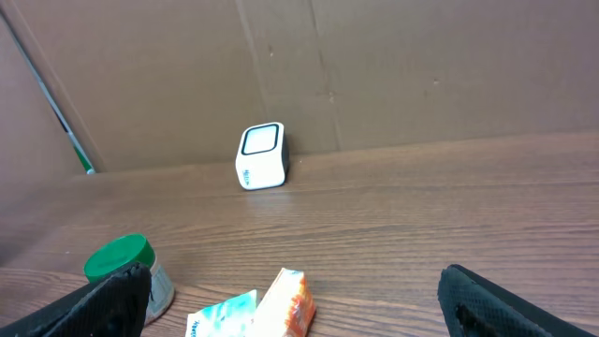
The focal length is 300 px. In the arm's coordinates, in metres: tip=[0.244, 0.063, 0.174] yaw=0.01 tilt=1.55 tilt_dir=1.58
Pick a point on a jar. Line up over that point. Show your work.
Jar: pixel (129, 248)
Where the gripper would land: below the image
Gap right in the image ≈ -0.214 m
Gap up in the image ≈ 0.189 m
Image right, in the arm's axes = (cos(yaw), sin(yaw)) = (cos(0.01), sin(0.01)) = (1.000, 0.010)
Image up, in the arm's axes = (-sin(yaw), cos(yaw)) = (-0.010, 1.000)
Move = gap right * image right + gap up * image up = -0.214 * (1.000, 0.010) + 0.189 * (-0.010, 1.000) = (-0.216, 0.187) m
New position = tip + move = (0.244, 0.063) + (-0.216, 0.187) = (0.028, 0.250) m
Distance to move = sqrt((-0.216)^2 + 0.187^2) = 0.286 m
Lined up before the move (within 0.02 m)? 0.286 >= 0.02, so no
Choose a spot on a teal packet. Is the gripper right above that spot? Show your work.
Teal packet: pixel (223, 319)
Where the gripper would land: below the image
Gap right in the image ≈ -0.107 m
Gap up in the image ≈ 0.121 m
Image right, in the arm's axes = (cos(yaw), sin(yaw)) = (cos(0.01), sin(0.01)) = (1.000, 0.010)
Image up, in the arm's axes = (-sin(yaw), cos(yaw)) = (-0.010, 1.000)
Move = gap right * image right + gap up * image up = -0.107 * (1.000, 0.010) + 0.121 * (-0.010, 1.000) = (-0.108, 0.120) m
New position = tip + move = (0.244, 0.063) + (-0.108, 0.120) = (0.136, 0.183) m
Distance to move = sqrt((-0.108)^2 + 0.120^2) = 0.161 m
Lined up (within 0.02 m)? 0.161 >= 0.02, so no
